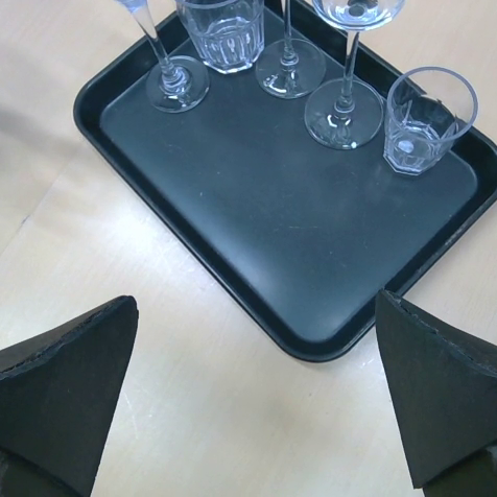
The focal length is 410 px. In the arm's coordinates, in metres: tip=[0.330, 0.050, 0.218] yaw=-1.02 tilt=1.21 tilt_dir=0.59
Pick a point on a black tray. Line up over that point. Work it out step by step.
Black tray: pixel (303, 226)
Going straight down, the gripper lands at: (283, 348)
Offset right in the picture ~ 0.017 m
Offset up in the picture ~ 0.104 m
Picture right, in the arm's axes = (cos(yaw), sin(yaw)) = (cos(-1.02), sin(-1.02)) = (0.523, -0.852)
Picture up, in the arm's axes = (-sin(yaw), cos(yaw)) = (0.852, 0.523)
Move = offset right * picture right + offset up * picture up = 0.017 * (0.523, -0.852) + 0.104 * (0.852, 0.523) = (0.097, 0.040) m
Target = tip + move = (0.330, 0.050) + (0.097, 0.040) = (0.427, 0.090) m
Distance to move = sqrt(0.097**2 + 0.040**2) = 0.105 m
Lined up before the move (within 0.02 m)? 0.105 >= 0.02, so no
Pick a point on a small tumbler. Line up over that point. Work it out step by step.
Small tumbler: pixel (432, 102)
Going straight down, the gripper lands at: (283, 348)
Offset right in the picture ~ 0.123 m
Offset up in the picture ~ 0.185 m
Picture right, in the arm's axes = (cos(yaw), sin(yaw)) = (cos(-1.02), sin(-1.02)) = (0.523, -0.852)
Picture up, in the arm's axes = (-sin(yaw), cos(yaw)) = (0.852, 0.523)
Move = offset right * picture right + offset up * picture up = 0.123 * (0.523, -0.852) + 0.185 * (0.852, 0.523) = (0.222, -0.008) m
Target = tip + move = (0.330, 0.050) + (0.222, -0.008) = (0.552, 0.042) m
Distance to move = sqrt(0.222**2 + (-0.008)**2) = 0.222 m
Lined up before the move (within 0.02 m)? 0.222 >= 0.02, so no
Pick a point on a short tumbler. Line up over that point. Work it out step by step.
Short tumbler: pixel (223, 24)
Going straight down, the gripper lands at: (283, 348)
Offset right in the picture ~ -0.044 m
Offset up in the picture ~ 0.265 m
Picture right, in the arm's axes = (cos(yaw), sin(yaw)) = (cos(-1.02), sin(-1.02)) = (0.523, -0.852)
Picture up, in the arm's axes = (-sin(yaw), cos(yaw)) = (0.852, 0.523)
Move = offset right * picture right + offset up * picture up = -0.044 * (0.523, -0.852) + 0.265 * (0.852, 0.523) = (0.203, 0.176) m
Target = tip + move = (0.330, 0.050) + (0.203, 0.176) = (0.533, 0.226) m
Distance to move = sqrt(0.203**2 + 0.176**2) = 0.269 m
Lined up before the move (within 0.02 m)? 0.269 >= 0.02, so no
